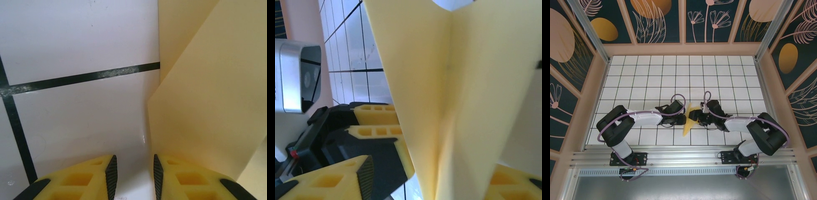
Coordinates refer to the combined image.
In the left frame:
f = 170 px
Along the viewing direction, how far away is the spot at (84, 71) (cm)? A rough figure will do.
8 centimeters
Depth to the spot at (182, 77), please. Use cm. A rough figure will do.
9 centimeters
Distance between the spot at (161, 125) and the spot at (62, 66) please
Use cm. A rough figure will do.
6 centimeters
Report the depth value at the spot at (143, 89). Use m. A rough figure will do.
0.09 meters
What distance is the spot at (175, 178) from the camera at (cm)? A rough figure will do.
6 centimeters
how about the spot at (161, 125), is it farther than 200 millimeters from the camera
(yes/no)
no
